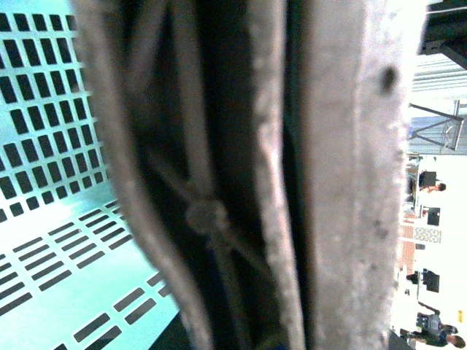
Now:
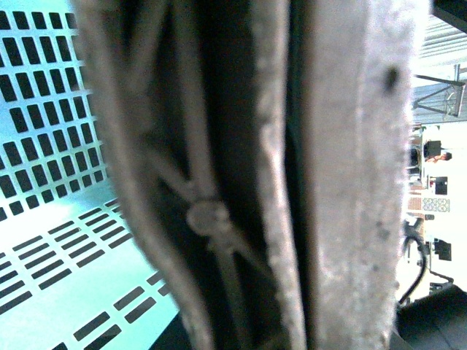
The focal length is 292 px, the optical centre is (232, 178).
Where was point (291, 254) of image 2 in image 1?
moved
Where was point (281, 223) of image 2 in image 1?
moved
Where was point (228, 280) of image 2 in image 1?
on the gripper
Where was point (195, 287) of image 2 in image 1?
on the gripper
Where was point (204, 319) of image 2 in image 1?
on the gripper
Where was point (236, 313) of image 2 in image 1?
on the gripper
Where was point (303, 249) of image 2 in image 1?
on the gripper
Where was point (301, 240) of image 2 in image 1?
on the gripper
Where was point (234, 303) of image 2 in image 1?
on the gripper
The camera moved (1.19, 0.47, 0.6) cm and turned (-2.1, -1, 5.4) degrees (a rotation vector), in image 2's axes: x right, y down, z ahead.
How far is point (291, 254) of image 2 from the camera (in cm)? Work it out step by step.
Same point in image 1: it moved, so can't triangulate
Depth: about 5.4 cm
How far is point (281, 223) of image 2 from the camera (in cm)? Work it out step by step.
Same point in image 1: it moved, so can't triangulate
Depth: about 5.2 cm
